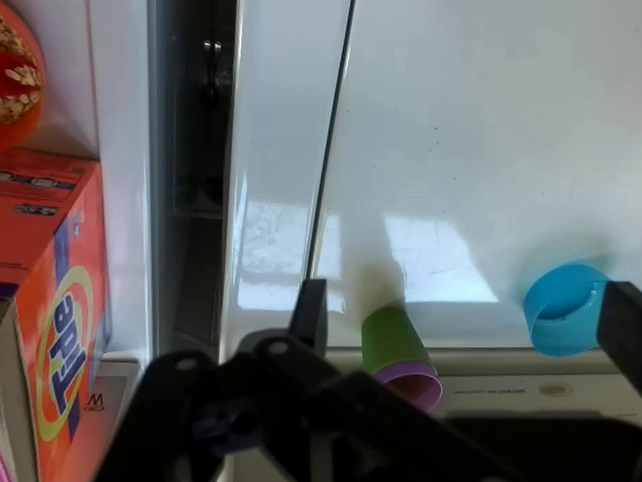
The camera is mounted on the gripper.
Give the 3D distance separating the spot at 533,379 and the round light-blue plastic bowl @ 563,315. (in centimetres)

12.6 centimetres

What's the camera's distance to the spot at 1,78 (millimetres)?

369 millimetres

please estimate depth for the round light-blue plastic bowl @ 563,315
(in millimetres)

576 millimetres

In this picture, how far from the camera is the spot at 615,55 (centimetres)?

43.8 centimetres

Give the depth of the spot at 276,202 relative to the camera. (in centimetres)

48.2 centimetres

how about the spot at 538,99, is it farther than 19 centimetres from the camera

yes

